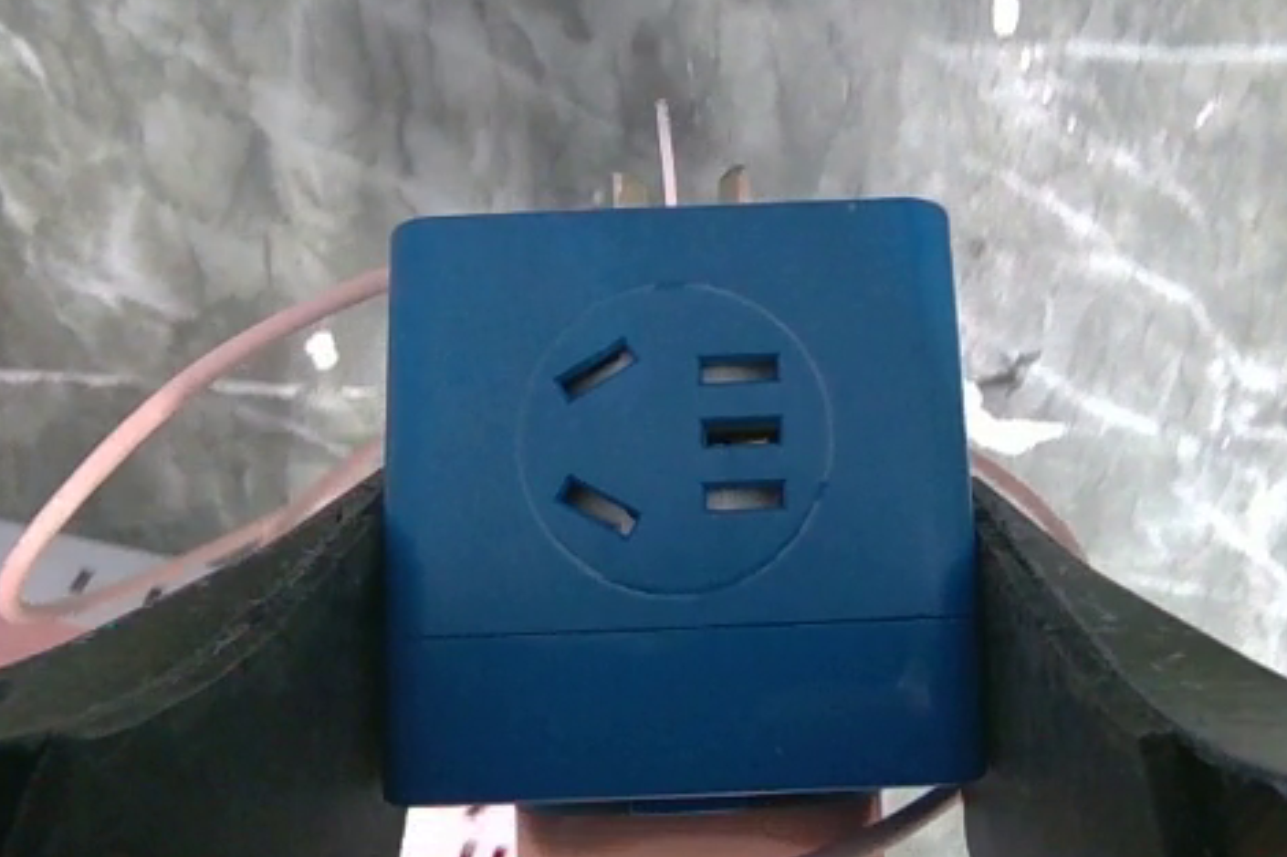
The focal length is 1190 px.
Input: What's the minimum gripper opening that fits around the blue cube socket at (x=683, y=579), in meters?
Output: 0.057 m
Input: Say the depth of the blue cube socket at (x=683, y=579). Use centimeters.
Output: 11.4 cm
